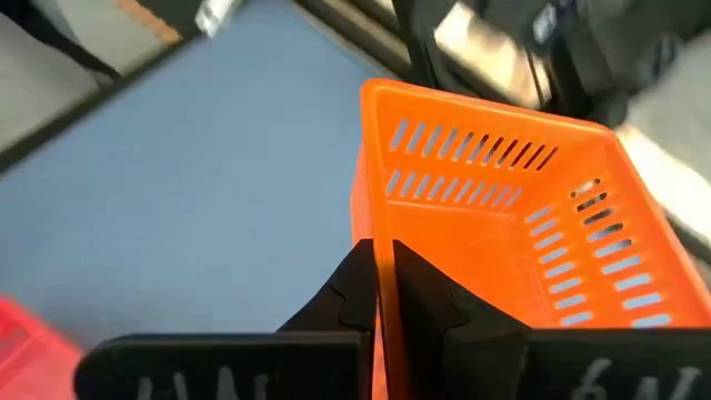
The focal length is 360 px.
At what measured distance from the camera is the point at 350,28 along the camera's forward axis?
1.446 feet

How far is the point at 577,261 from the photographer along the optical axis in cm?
16.0

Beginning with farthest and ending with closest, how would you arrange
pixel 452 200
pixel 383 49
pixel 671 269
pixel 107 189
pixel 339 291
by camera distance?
pixel 383 49 → pixel 107 189 → pixel 452 200 → pixel 671 269 → pixel 339 291

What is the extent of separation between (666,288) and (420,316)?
0.115 metres

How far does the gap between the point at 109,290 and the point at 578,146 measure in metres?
0.326

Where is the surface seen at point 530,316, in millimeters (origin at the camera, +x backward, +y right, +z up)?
(-164, 80, -53)

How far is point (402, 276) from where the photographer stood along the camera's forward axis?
8.3 centimetres

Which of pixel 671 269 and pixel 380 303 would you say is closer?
pixel 380 303

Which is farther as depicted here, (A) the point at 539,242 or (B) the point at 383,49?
(B) the point at 383,49

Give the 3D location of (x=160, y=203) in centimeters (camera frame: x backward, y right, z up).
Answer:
(-31.4, -17.0, -0.4)

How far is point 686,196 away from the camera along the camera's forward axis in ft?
1.568

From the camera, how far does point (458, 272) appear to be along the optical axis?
0.164m

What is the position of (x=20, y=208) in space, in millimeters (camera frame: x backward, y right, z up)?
(-286, -267, -7)

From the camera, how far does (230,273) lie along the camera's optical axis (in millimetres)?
307

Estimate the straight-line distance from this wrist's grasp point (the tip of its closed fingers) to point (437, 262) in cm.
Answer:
6.1

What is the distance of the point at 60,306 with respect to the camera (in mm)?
266

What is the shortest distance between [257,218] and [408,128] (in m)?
0.226

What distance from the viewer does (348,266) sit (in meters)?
0.085

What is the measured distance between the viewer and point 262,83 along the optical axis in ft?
1.274

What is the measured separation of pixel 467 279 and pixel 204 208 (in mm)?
245

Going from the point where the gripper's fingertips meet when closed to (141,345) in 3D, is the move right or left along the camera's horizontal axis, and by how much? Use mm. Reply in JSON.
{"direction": "left", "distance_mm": 31}

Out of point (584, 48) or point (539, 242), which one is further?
point (584, 48)

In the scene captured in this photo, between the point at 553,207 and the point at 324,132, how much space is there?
0.845 feet

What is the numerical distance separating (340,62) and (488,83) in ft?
0.615

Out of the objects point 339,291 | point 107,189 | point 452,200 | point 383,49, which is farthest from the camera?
point 383,49

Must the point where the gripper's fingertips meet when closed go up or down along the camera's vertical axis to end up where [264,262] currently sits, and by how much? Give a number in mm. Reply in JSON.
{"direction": "down", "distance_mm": 37}

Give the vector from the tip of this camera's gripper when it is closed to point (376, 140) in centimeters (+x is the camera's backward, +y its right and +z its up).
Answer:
(-0.3, -0.4, 3.7)
